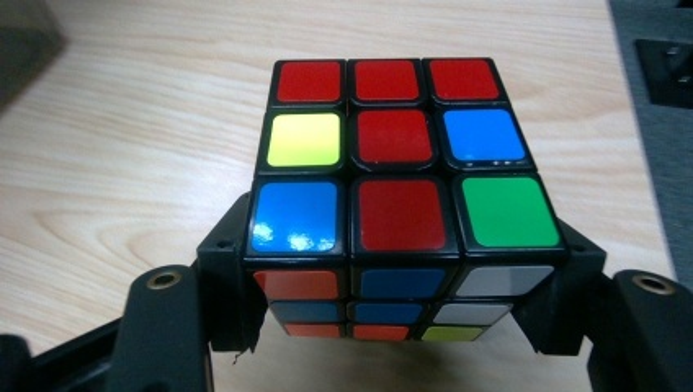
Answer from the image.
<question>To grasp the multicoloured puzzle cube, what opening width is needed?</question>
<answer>52 mm</answer>
